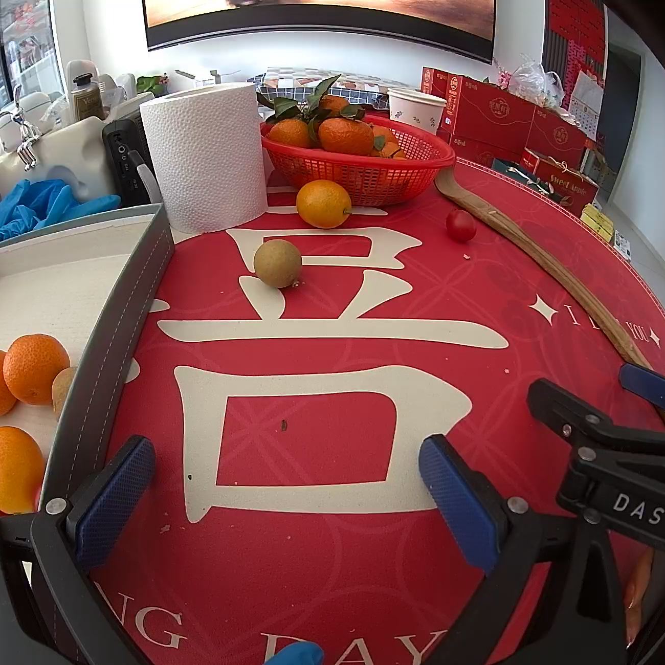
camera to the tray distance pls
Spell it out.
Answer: Seven inches
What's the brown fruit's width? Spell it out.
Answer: One inch
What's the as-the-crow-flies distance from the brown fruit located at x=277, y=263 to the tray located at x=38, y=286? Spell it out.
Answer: Seven inches
